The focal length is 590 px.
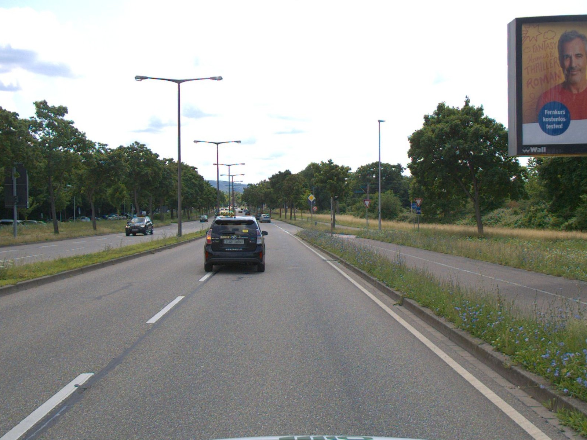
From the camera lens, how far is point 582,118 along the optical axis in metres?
12.8

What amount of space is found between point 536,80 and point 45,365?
1113 centimetres

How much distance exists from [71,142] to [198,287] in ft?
142

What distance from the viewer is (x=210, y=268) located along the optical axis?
1614 cm

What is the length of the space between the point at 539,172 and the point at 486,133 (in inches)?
237

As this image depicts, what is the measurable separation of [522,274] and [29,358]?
36.6 feet

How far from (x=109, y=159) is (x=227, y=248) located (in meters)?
50.4

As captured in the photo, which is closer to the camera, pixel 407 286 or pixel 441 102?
pixel 407 286

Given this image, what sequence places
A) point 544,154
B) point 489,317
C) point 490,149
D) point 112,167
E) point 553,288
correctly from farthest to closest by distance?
point 112,167 → point 490,149 → point 544,154 → point 553,288 → point 489,317

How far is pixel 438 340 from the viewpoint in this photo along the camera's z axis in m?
7.64

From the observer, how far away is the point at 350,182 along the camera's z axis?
7102 centimetres

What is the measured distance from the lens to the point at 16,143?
38.5 metres

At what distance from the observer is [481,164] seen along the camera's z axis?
4863 cm

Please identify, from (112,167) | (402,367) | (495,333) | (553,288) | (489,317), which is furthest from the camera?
(112,167)

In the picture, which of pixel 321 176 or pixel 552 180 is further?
pixel 321 176

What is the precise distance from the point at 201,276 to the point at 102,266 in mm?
3875

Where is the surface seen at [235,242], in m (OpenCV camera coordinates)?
(-1.54, 0.56, 15.82)

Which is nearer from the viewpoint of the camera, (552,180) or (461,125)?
(552,180)

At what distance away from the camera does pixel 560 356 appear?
5230mm

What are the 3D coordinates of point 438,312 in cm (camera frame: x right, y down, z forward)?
(220, 135, 900)

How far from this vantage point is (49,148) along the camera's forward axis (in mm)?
50883

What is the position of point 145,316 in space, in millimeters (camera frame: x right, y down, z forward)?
(-2294, 1438, 9209)

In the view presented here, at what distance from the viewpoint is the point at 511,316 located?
6.86 m
